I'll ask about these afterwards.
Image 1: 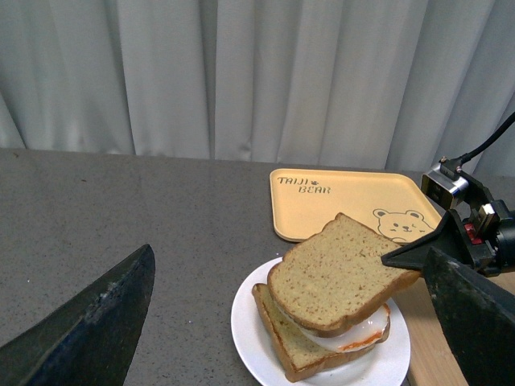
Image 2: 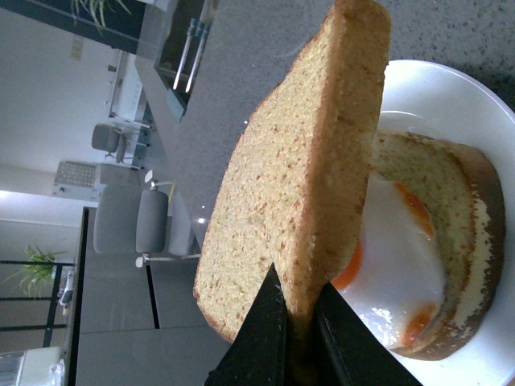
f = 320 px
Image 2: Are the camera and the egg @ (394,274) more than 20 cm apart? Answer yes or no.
no
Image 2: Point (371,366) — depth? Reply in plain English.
Point (371,366) appears at a camera distance of 6.1 cm.
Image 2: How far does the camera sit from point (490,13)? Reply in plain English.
In camera coordinates, point (490,13) has a depth of 17.2 cm.
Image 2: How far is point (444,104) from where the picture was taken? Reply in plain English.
Judging by eye, point (444,104) is 17.3 cm from the camera.
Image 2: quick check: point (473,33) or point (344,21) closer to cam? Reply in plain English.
Of point (473,33) and point (344,21), nearest the camera position is point (344,21).
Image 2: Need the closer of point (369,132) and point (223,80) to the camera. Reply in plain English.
Out of point (369,132) and point (223,80), closest to the camera is point (369,132).
